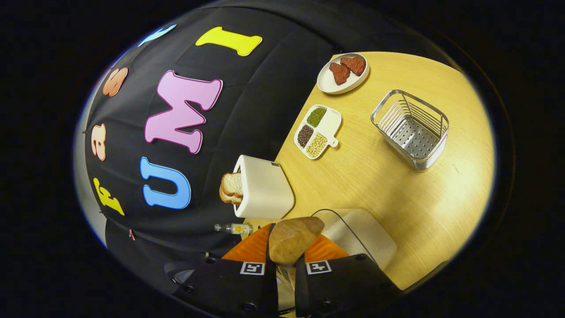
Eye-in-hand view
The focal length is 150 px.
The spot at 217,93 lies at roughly 46.5cm from the camera.
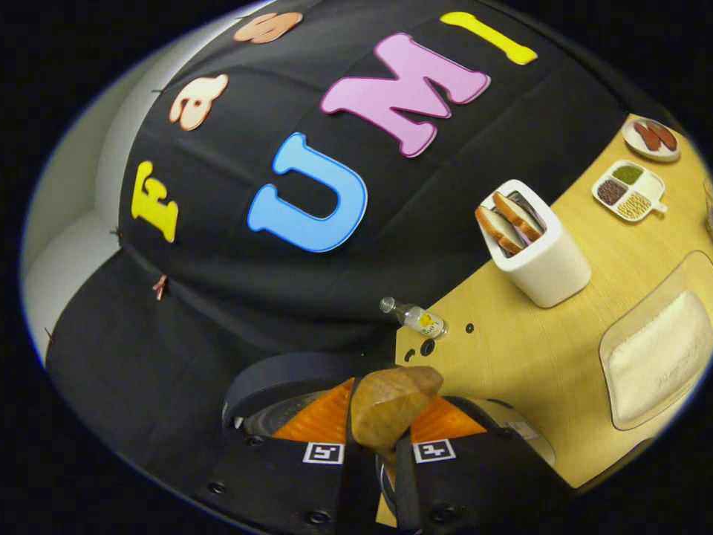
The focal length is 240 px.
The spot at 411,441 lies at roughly 6.5cm from the camera.
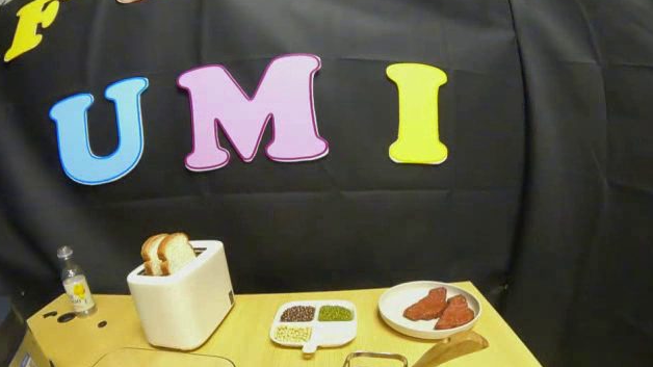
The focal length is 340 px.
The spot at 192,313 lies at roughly 49.4cm from the camera.
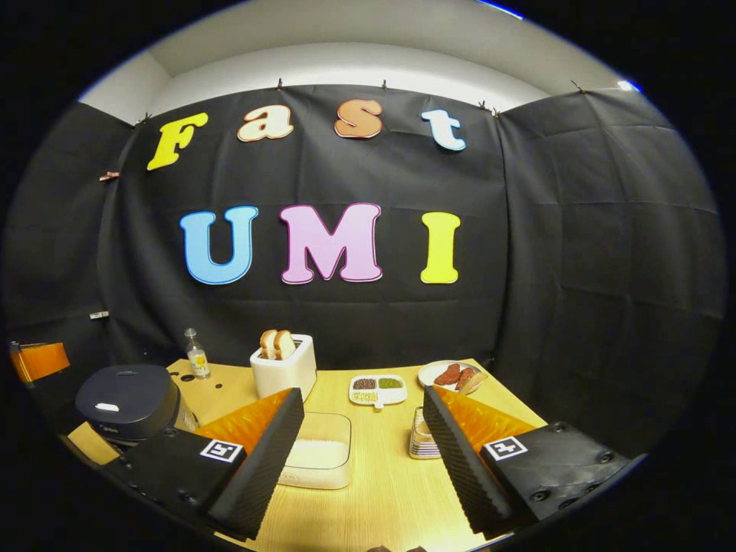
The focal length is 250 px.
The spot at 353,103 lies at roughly 84.4cm from the camera.
